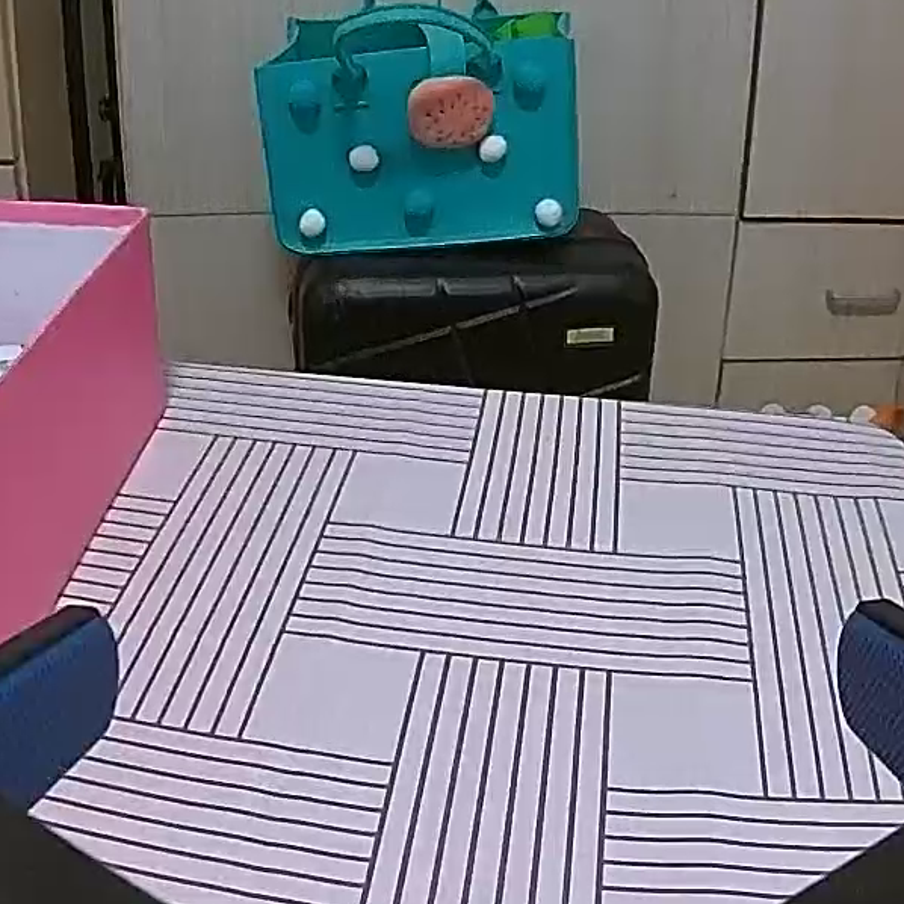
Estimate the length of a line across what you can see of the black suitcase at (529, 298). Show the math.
Physical span ≈ 35.6 cm
Edges: (295, 281), (658, 308)
Span in the image = √((658 - 295)² + (308 - 281)²) = 364 px
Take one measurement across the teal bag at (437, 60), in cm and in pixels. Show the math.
Physical span ≈ 29.6 cm
Edges: (255, 74), (573, 50)
Span in the image = √((573 - 255)² + (74 - 50)²) = 319 px
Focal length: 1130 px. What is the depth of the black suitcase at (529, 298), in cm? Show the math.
Distance from the camera = focal length · physical span / span in the image = 1130 · 35.6 / 364 = 110.5 cm
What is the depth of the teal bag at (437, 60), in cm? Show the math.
Distance from the camera = focal length · physical span / span in the image = 1130 · 29.6 / 319 = 104.9 cm
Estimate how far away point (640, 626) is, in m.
0.44
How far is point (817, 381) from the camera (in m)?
1.42
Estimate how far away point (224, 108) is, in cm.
119.9
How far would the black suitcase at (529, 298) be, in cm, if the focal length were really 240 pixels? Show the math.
Distance from the camera = focal length · physical span / span in the image = 240 · 35.6 / 364 = 23.5 cm
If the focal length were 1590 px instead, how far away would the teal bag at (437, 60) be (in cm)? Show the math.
Distance from the camera = focal length · physical span / span in the image = 1590 · 29.6 / 319 = 147.5 cm
